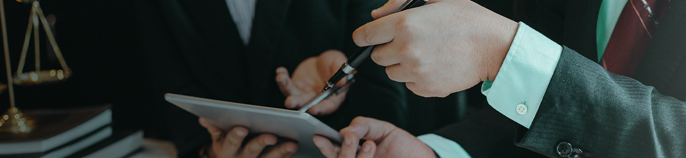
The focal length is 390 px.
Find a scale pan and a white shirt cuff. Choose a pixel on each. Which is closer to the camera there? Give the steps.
Scale pan: at (41, 77), depth ≈ 55.0 cm
White shirt cuff: at (523, 75), depth ≈ 32.3 cm
Comparison: 32.3 < 55.0
Answer: white shirt cuff
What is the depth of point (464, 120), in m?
0.493
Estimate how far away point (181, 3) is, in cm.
67.2
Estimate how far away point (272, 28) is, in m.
0.641
